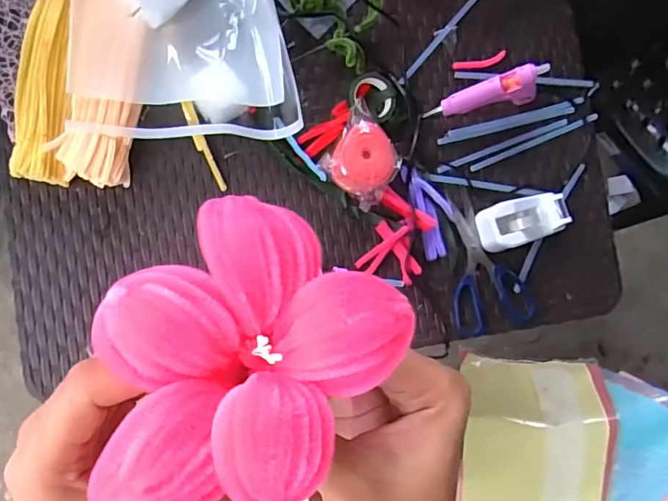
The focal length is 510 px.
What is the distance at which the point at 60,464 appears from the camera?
0.16 meters

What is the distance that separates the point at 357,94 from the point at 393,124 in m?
0.06

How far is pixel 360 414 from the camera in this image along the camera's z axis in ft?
0.81

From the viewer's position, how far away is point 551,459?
0.99m

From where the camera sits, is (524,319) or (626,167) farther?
(626,167)

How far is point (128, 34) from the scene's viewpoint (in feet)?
1.78

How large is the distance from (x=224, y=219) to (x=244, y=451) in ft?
0.25

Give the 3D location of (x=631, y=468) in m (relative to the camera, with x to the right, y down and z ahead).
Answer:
(0.545, 0.410, 1.029)

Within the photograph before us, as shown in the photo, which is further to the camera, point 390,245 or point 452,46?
point 452,46

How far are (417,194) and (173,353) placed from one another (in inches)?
20.45

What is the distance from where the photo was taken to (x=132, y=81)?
540 millimetres

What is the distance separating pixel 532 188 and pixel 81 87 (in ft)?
1.80

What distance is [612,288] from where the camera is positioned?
2.349ft

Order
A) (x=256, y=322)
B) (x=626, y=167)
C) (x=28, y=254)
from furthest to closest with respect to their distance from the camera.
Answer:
(x=626, y=167) → (x=28, y=254) → (x=256, y=322)

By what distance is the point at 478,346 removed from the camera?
1535mm

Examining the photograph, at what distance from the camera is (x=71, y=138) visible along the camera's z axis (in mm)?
513

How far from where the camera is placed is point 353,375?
17.2 centimetres

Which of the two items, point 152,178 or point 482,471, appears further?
point 482,471

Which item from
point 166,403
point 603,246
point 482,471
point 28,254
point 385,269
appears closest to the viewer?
point 166,403

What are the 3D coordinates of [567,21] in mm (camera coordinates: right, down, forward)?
(300, -299, 734)

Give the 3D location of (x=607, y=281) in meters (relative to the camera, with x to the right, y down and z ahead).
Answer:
(0.347, 0.042, 0.717)

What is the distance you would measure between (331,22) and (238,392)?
57.6cm

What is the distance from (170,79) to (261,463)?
0.51 meters
